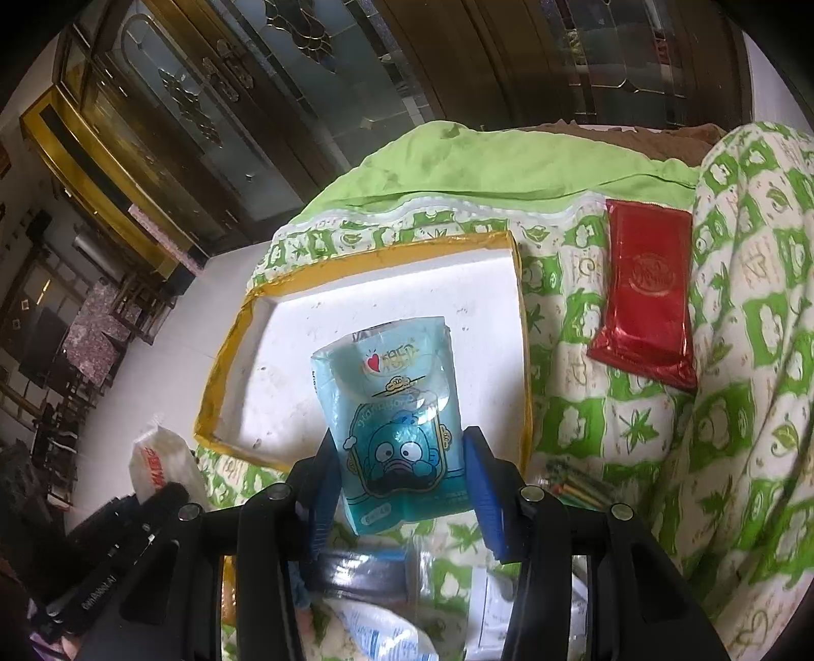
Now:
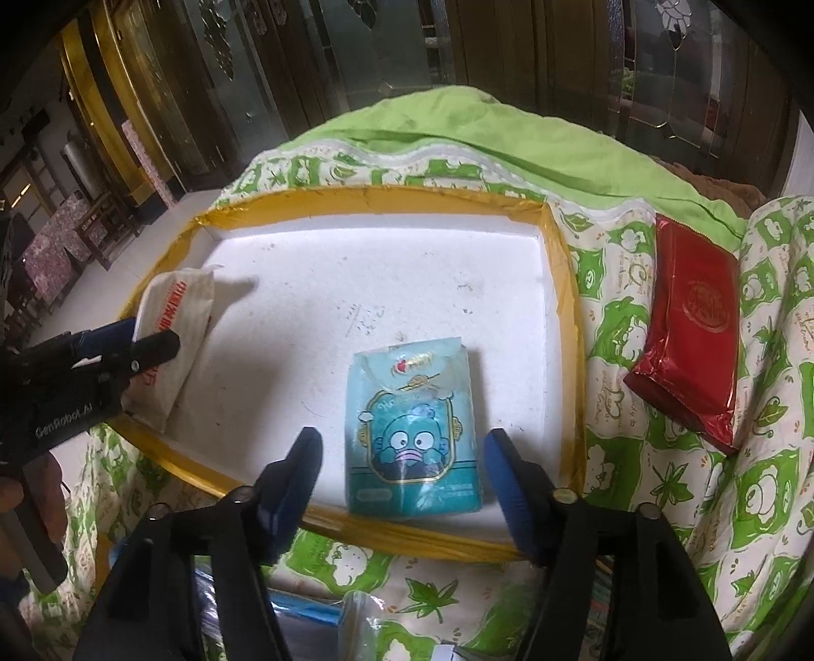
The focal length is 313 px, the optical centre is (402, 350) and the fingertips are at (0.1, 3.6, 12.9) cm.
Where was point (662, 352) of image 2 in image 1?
[614, 325]
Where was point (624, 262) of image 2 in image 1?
[575, 259]
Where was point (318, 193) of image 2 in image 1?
[343, 260]
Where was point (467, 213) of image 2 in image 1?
[454, 252]
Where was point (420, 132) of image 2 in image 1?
[401, 191]
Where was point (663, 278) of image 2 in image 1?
[613, 260]
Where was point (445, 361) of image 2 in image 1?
[429, 363]
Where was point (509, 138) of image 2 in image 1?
[473, 168]
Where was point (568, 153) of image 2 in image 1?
[524, 167]
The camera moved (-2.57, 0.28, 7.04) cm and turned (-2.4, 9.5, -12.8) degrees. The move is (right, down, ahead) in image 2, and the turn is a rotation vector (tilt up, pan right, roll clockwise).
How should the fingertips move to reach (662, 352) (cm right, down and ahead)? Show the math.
Match in image 1: (614, 325)
Lens distortion: too large to triangulate
Estimated depth ≈ 12.2 cm
Right of the camera ≈ 13.7 cm
Down from the camera ≈ 0.1 cm
Offset = (right, down, depth) - fingertips = (13.7, 0.1, 12.2) - (0.1, 3.6, 12.9) = (13.6, -3.5, -0.7) cm
Between the fingers? no
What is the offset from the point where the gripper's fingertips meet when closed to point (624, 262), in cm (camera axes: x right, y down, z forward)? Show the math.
Match in image 1: (575, 259)
Lens distortion: too large to triangulate
Estimated depth ≈ 14.8 cm
Right of the camera ≈ 13.5 cm
Down from the camera ≈ -5.3 cm
Offset = (right, down, depth) - fingertips = (13.5, -5.3, 14.8) - (0.1, 3.6, 12.9) = (13.4, -8.9, 1.9) cm
Between the fingers? no
